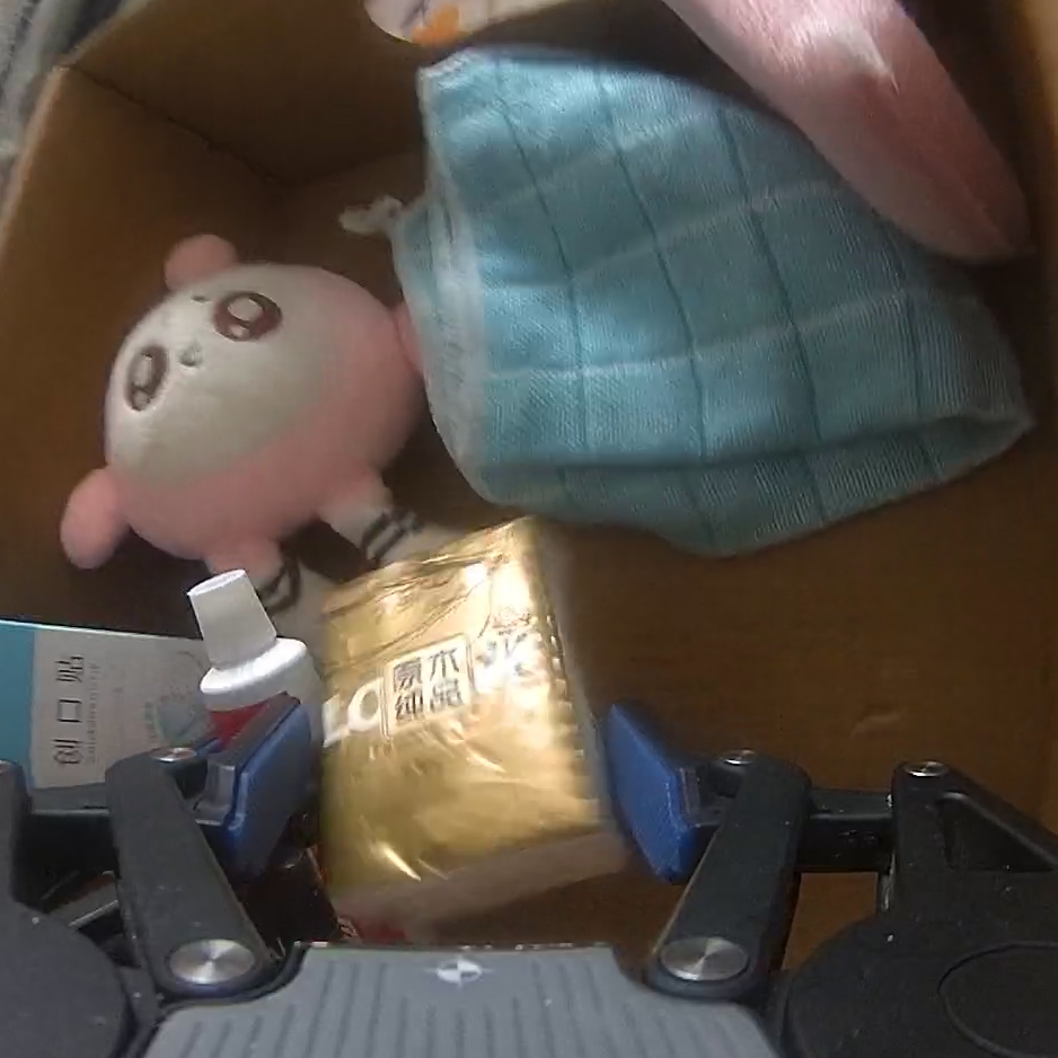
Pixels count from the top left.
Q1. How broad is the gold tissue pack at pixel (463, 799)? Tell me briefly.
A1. Just about 40 mm.

